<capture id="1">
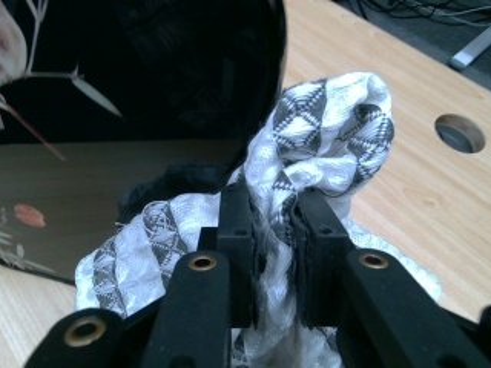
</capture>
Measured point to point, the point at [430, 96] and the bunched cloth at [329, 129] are 322 millimetres apart.
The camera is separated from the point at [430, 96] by 353 millimetres.
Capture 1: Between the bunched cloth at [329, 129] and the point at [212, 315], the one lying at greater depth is the bunched cloth at [329, 129].
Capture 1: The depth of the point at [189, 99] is 107 millimetres.
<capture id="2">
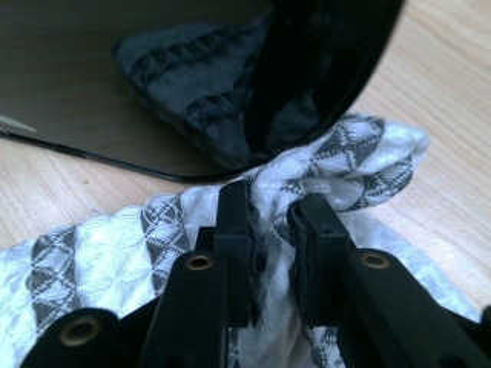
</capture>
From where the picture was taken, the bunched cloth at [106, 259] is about 96 millimetres away.
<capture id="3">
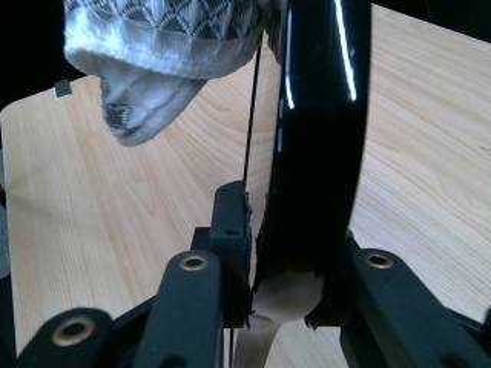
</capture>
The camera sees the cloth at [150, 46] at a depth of 95 millimetres.
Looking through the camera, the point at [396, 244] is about 255 millimetres away.
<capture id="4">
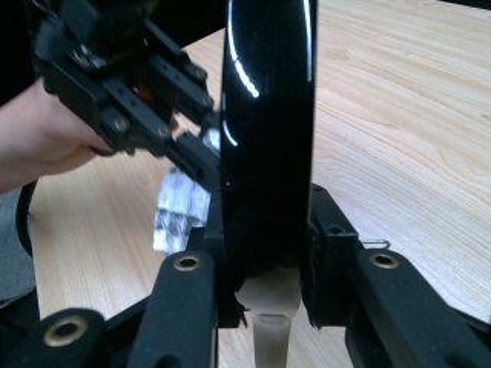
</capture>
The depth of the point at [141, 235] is 301 millimetres.
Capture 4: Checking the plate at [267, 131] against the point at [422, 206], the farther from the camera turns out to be the point at [422, 206].
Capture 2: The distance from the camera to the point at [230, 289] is 74 millimetres.
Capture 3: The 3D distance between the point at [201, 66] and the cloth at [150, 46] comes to 16 millimetres.
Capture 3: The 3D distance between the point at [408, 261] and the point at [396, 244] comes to 15 millimetres.
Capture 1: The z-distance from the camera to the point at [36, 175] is 141 millimetres.
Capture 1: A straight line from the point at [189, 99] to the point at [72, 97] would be 39 millimetres long.
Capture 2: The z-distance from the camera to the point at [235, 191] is 92 millimetres.
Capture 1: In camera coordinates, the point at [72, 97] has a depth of 108 millimetres.
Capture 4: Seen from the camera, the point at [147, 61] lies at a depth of 199 millimetres.
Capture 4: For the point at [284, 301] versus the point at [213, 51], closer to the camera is the point at [284, 301].
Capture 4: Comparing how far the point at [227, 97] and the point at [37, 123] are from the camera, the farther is the point at [37, 123].
